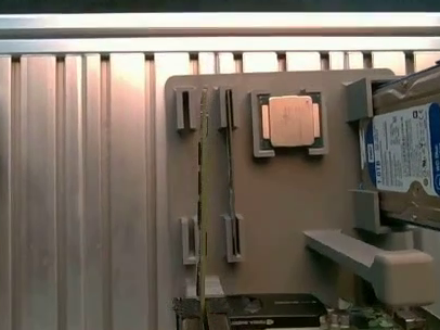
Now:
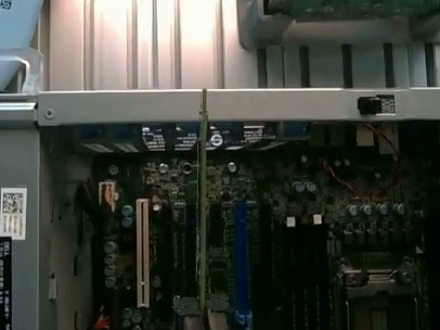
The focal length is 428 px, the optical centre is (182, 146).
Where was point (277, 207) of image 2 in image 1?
out of view
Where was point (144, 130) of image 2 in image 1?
out of view
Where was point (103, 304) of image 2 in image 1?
out of view
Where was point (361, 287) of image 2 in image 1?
out of view
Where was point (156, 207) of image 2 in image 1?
out of view
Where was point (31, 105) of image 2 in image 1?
out of view
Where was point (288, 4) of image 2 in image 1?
hidden
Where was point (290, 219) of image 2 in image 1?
out of view
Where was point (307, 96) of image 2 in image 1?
out of view
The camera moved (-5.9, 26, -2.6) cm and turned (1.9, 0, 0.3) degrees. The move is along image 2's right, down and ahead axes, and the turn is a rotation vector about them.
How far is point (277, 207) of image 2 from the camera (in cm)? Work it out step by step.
Same point in image 1: out of view, so can't triangulate
Estimated depth ≈ 36.2 cm
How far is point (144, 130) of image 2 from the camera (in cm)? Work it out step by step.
Same point in image 1: out of view, so can't triangulate
Estimated depth ≈ 24.9 cm
